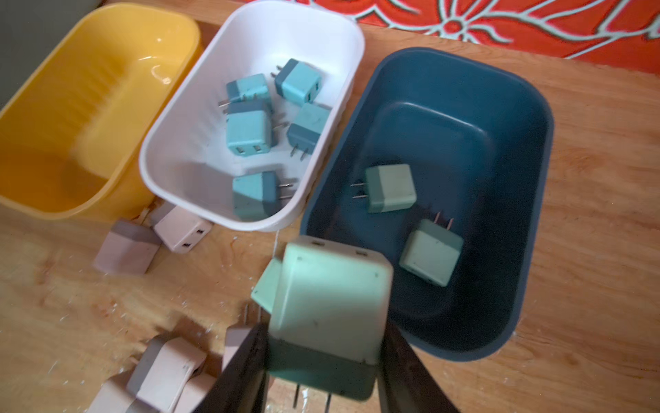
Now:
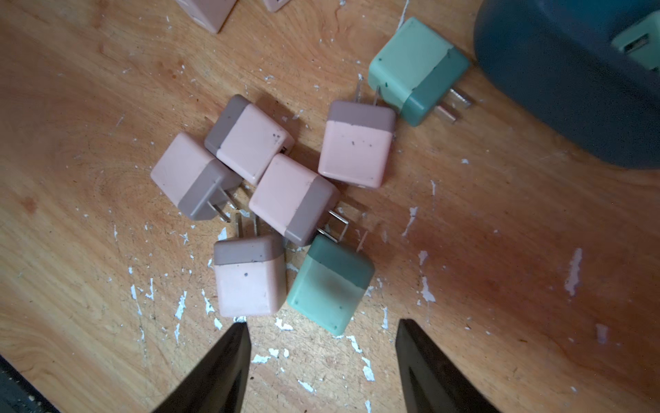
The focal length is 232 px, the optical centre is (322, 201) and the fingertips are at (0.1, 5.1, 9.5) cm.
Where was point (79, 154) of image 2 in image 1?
out of view
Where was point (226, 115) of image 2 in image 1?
[145, 359]
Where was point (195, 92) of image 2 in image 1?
[125, 325]
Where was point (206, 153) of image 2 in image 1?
[128, 397]
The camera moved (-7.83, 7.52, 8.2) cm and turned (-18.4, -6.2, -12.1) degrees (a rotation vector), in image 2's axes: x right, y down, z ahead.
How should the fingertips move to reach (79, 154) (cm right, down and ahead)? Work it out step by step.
Match in image 1: out of view, so can't triangulate
Depth by eye ≈ 19.8 cm
Right of the camera ≈ -20.9 cm
Down from the camera ≈ -3.7 cm
Offset = (right, down, depth) - fingertips = (-20.9, -3.7, 19.8) - (0.1, 5.1, 9.5) = (-21.0, -8.8, 10.3) cm
Would closing now pinch that exact spot? no
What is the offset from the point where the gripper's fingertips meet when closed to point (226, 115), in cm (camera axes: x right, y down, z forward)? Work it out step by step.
Match in image 1: (145, 359)
Lens distortion: small, but non-square pixels can throw off triangulation
Depth by eye ≈ 15.5 cm
Right of the camera ≈ -6.4 cm
Down from the camera ≈ -5.3 cm
Offset = (right, down, depth) - fingertips = (-6.4, -5.3, 15.5) - (0.1, 5.1, 9.5) = (-6.5, -10.4, 6.0) cm
Would closing now pinch that exact spot? no
